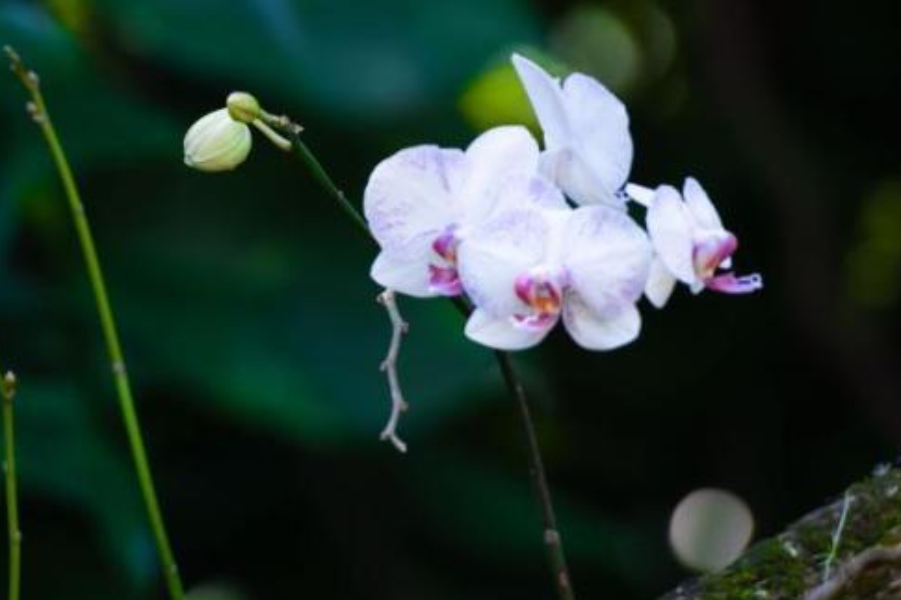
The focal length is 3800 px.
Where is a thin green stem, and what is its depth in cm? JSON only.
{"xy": [145, 478], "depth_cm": 160.1}
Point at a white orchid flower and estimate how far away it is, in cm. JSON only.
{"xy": [556, 275], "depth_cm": 159.1}
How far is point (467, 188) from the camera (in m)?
1.615
